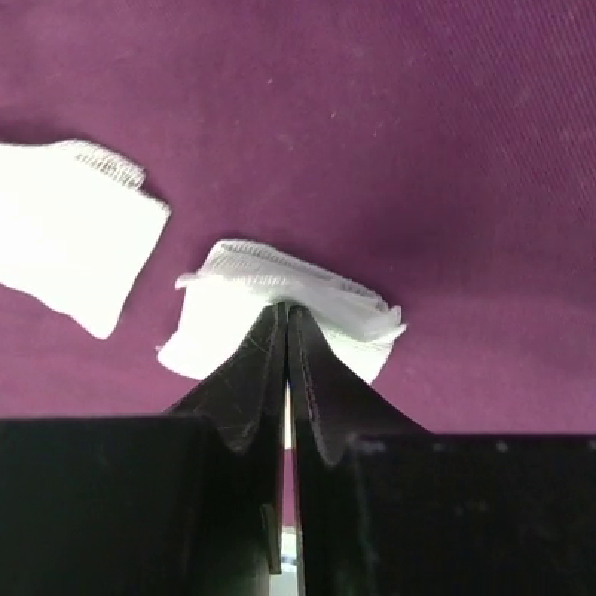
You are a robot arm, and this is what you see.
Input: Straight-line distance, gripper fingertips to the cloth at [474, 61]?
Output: It measures 81mm.
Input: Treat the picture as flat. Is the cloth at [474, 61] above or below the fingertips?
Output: The cloth at [474, 61] appears above the fingertips in the picture.
